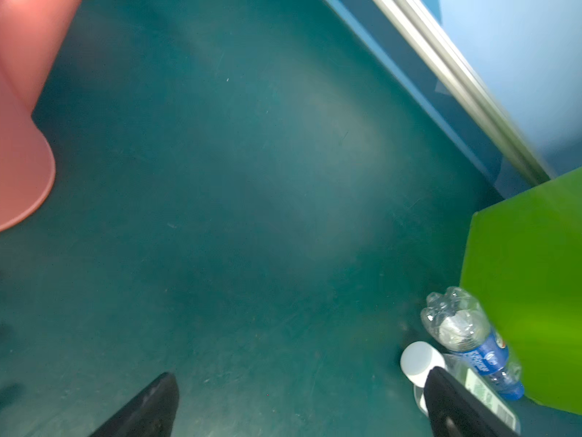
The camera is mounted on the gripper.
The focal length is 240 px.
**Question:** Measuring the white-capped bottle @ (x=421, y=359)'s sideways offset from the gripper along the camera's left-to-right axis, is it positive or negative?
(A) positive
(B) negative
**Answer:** (A) positive

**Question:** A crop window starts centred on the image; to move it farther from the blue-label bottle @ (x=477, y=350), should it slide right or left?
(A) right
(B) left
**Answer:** (B) left

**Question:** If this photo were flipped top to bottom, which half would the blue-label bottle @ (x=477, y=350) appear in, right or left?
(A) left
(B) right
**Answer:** (B) right

